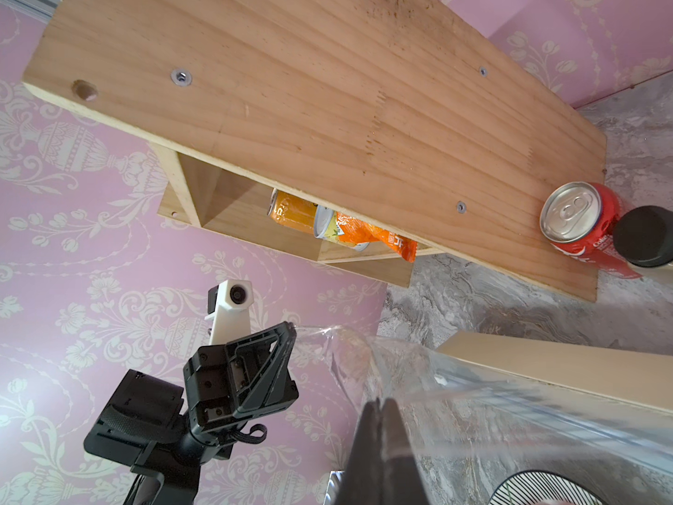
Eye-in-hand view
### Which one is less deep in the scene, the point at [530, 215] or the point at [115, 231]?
the point at [530, 215]

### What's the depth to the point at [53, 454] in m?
approx. 0.628 metres

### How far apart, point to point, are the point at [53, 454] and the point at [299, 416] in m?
approx. 0.432 metres

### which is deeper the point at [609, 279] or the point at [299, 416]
the point at [299, 416]

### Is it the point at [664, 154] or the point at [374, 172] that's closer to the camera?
the point at [374, 172]

